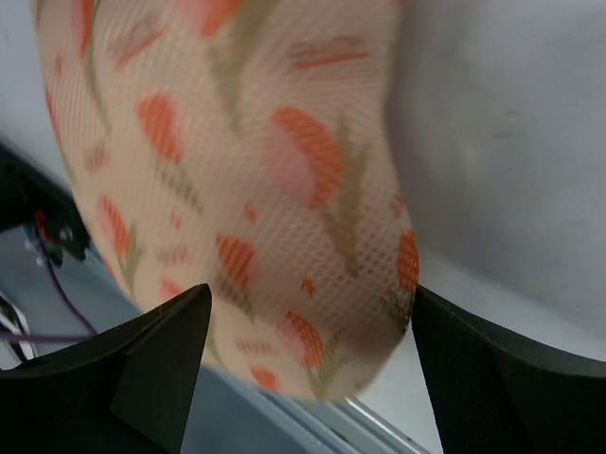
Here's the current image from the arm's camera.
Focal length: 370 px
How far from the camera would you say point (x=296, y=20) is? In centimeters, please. Point (x=296, y=20) has a depth from the camera of 10.1 centimeters.
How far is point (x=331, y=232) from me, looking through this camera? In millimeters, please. The z-distance from the camera to point (x=331, y=232) is 117 millimeters.
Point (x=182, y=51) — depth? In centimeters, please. The camera is separated from point (x=182, y=51) by 11.2 centimeters.
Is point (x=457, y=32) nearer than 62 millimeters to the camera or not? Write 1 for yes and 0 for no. 0
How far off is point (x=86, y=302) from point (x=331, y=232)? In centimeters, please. The Euclidean distance from point (x=331, y=232) to point (x=86, y=302) measures 45.1 centimeters.
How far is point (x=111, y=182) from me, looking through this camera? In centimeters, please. The estimated depth of point (x=111, y=182) from the camera is 15.2 centimeters.
